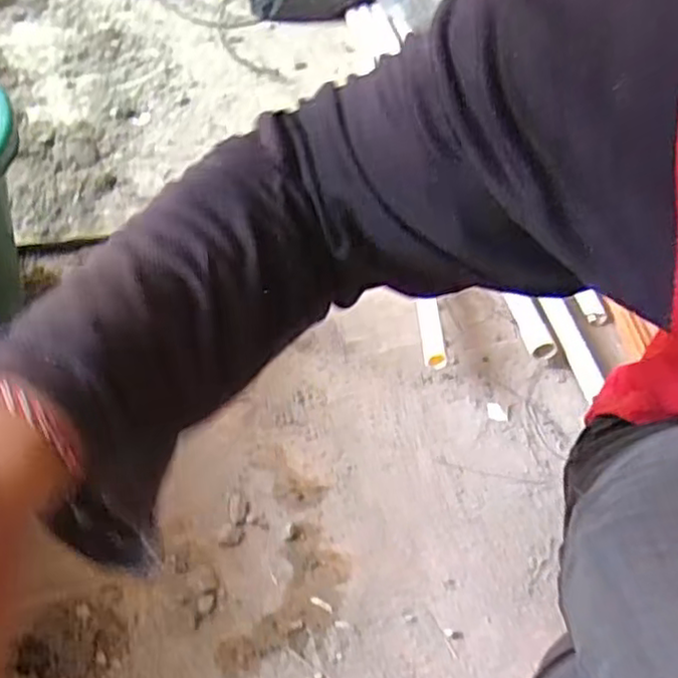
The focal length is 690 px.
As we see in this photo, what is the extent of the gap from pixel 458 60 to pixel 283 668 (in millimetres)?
411

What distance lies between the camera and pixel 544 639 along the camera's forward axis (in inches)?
20.41

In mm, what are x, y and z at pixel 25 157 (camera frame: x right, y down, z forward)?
(-390, -224, 850)

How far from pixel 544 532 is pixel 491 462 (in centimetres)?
7.7

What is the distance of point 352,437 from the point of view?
631 millimetres

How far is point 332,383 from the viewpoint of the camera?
0.668m

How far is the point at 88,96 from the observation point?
98.9cm

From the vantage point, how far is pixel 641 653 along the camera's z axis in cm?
19.4

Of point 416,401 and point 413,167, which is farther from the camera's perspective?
point 416,401

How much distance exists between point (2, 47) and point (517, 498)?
99.7 cm

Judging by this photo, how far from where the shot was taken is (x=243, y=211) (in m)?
0.281

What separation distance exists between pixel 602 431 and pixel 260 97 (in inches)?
31.80

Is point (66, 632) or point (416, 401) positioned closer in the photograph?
point (66, 632)

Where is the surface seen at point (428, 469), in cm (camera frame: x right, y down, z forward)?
(7.9, 11.9, 62.0)

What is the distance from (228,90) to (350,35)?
0.289 meters

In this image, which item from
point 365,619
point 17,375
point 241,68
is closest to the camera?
point 17,375

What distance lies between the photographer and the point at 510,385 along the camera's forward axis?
27.78 inches

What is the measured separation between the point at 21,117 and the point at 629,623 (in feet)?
3.134

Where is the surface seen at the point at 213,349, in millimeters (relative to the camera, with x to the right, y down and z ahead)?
(-49, 4, 267)

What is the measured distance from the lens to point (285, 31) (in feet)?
3.868

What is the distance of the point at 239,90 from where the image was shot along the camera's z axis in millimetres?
1046

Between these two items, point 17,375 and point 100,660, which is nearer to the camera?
point 17,375

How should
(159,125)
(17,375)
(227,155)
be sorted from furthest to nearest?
(159,125) > (227,155) > (17,375)
